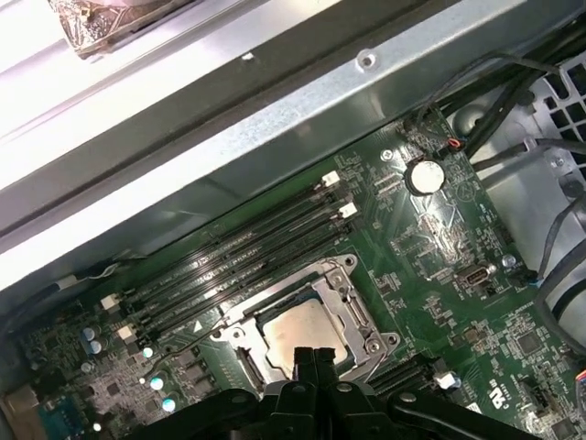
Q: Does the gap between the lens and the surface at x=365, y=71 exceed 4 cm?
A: Yes
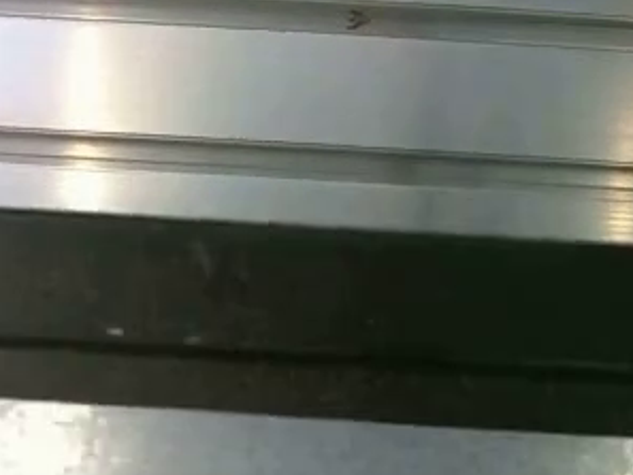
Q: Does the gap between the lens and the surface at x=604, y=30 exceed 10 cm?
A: Yes
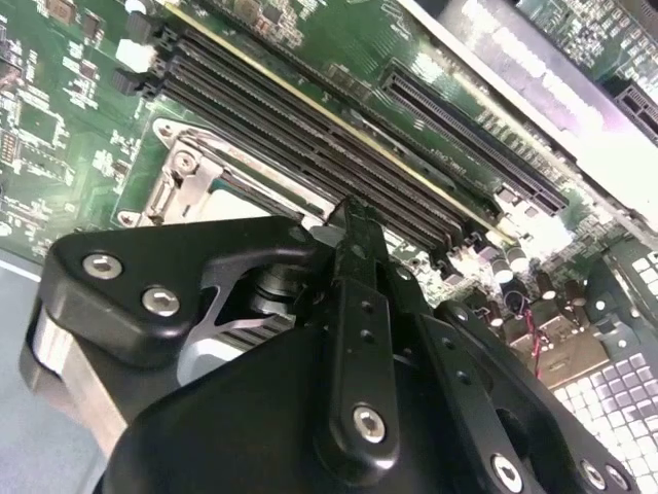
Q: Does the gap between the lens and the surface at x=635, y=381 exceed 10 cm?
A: Yes
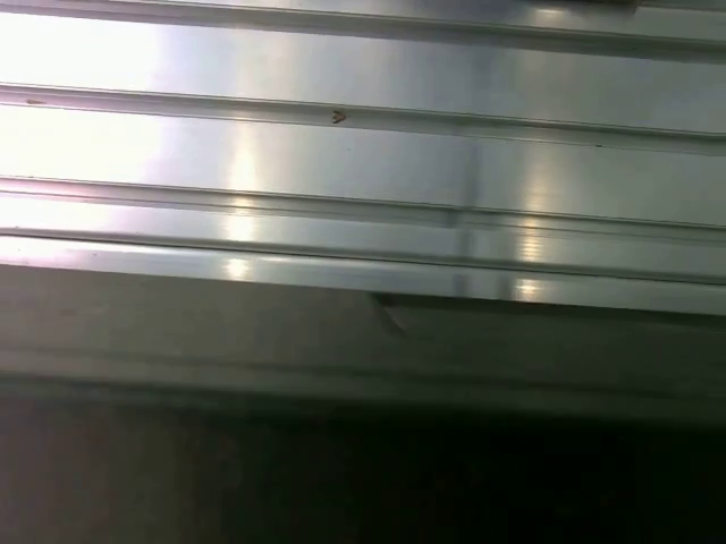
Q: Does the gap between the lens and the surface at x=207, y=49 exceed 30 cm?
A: No
